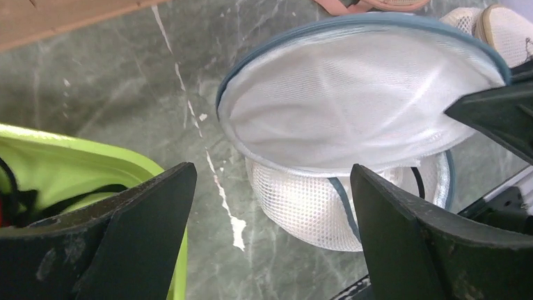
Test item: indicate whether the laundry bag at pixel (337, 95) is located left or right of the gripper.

Right.

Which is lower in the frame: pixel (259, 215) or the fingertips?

Pixel (259, 215).

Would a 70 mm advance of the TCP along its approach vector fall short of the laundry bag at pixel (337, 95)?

No.

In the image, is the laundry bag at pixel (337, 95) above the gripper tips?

Yes.

